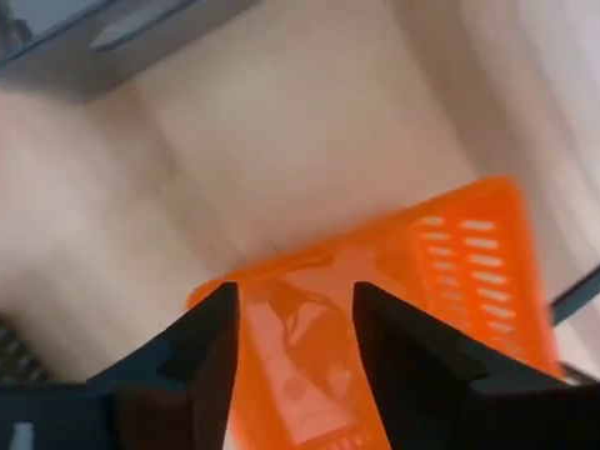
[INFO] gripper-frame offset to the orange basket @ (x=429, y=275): Right 6.3 centimetres, then down 2.8 centimetres, then forward 6.6 centimetres
